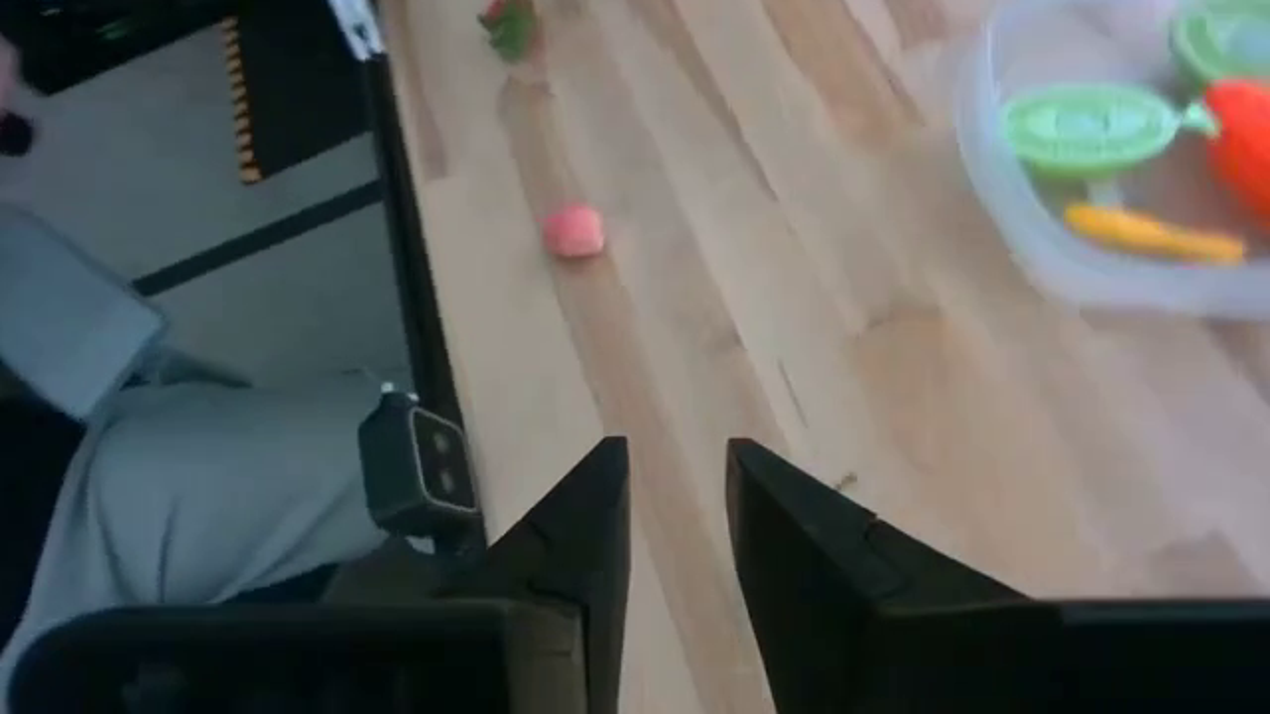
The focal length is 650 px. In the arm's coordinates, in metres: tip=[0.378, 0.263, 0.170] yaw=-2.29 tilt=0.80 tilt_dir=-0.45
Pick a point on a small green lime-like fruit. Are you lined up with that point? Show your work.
Small green lime-like fruit: at (1086, 129)
Where the gripper would land, going straight down: (771, 564)
Offset right in the picture ≈ 0.150 m
Offset up in the picture ≈ 0.172 m
Picture right, in the arm's axes = (cos(yaw), sin(yaw)) = (cos(-2.29), sin(-2.29)) = (-0.659, -0.752)
Picture up, in the arm's axes = (-sin(yaw), cos(yaw)) = (0.752, -0.659)
Move = offset right × picture right + offset up × picture up = 0.150 × (-0.659, -0.752) + 0.172 × (0.752, -0.659) = (0.030, -0.226) m
Target = tip + move = (0.378, 0.263) + (0.030, -0.226) = (0.408, 0.037) m
Distance to move = √(0.030² + (-0.226)²) = 0.228 m
Lined up (within 0.02 m)? 0.228 ≥ 0.02, so no
